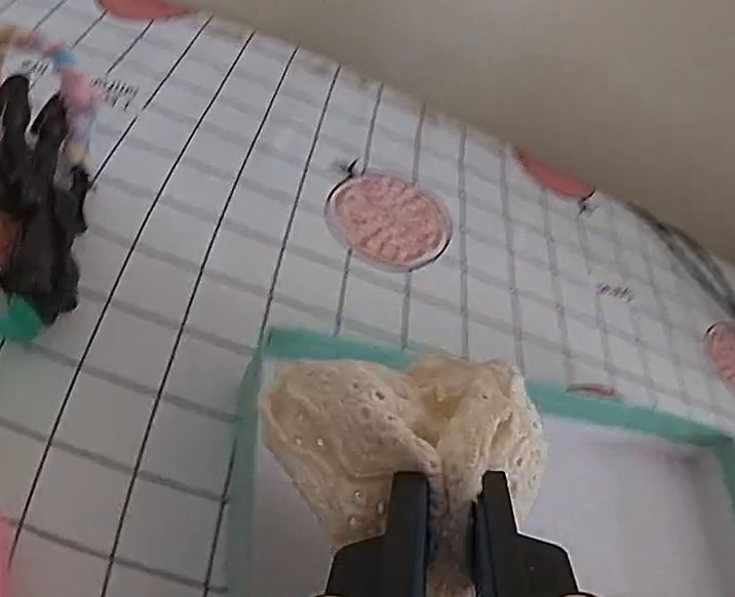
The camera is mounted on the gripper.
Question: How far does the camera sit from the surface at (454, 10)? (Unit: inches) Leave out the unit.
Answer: 15.1

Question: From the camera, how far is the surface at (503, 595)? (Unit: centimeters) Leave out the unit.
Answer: 8.0

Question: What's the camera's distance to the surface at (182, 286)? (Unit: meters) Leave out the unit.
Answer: 0.230

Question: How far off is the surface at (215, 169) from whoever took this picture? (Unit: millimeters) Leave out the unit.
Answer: 274

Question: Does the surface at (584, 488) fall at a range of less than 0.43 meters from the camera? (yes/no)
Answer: Yes.

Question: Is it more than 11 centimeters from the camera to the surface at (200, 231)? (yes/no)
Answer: Yes.

